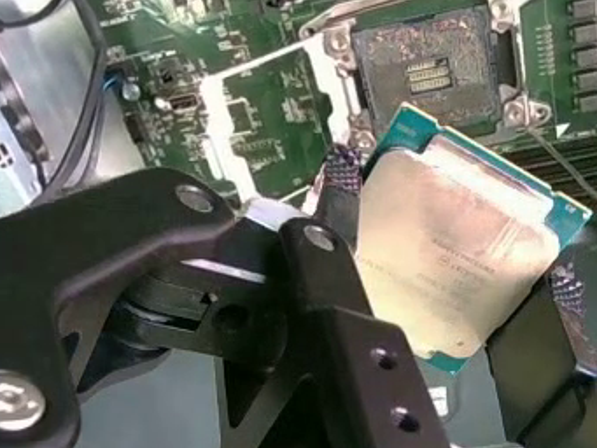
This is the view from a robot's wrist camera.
- Let me check the distance from point (261,88) to point (394,329). Report lengths in centimetres. Answer in JSON.
- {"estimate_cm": 24.8}
- Point (312,18) and point (520,163): distance (centimetres)? Answer in JSON.
- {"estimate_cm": 11.5}
- Need the camera-distance difference: point (520,163) minus point (394,329). Report lengths in centimetres. Answer in JSON.
- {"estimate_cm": 23.1}
- Compute the depth of point (312,18) in camera coordinates. Report lengths in centimetres. Answer in JSON.
- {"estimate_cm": 30.8}
- Which one is more in the foreground, point (261,88) or point (554,216)? Answer in JSON.
- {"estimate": "point (554,216)"}
- Determine the additional camera distance of point (268,282) over point (379,380). Report lengths in centimetres. Answer in JSON.
- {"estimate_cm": 2.6}
